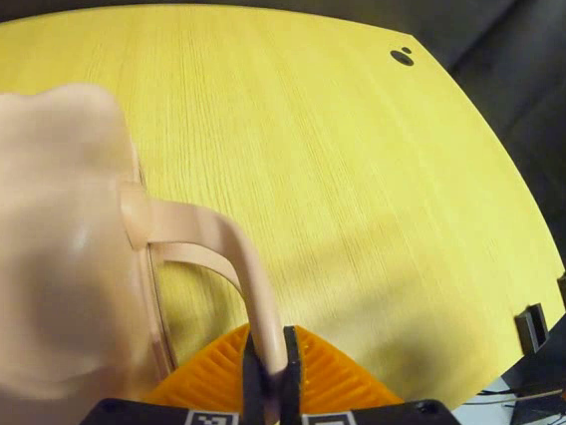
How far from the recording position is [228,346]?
11.6 cm

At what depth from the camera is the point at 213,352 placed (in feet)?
0.36

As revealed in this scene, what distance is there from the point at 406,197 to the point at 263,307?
0.803 ft

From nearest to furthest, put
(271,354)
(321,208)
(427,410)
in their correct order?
(427,410) < (271,354) < (321,208)

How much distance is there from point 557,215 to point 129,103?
36.99 inches

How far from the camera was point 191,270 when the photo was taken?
0.21 metres

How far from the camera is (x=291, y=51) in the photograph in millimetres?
375

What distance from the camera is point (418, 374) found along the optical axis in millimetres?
228

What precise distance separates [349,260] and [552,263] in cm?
36.3

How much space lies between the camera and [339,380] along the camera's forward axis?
9.2 centimetres

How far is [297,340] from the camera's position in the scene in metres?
0.12

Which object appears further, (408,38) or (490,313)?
(408,38)

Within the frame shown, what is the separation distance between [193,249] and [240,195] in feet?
0.27

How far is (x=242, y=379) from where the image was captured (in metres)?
0.09

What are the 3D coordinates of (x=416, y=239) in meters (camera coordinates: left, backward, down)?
(-0.127, -0.292, 0.032)

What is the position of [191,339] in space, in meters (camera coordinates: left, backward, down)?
(0.059, -0.192, 0.096)

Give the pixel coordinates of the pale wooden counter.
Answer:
[334, 152]

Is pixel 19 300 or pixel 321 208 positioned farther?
pixel 321 208
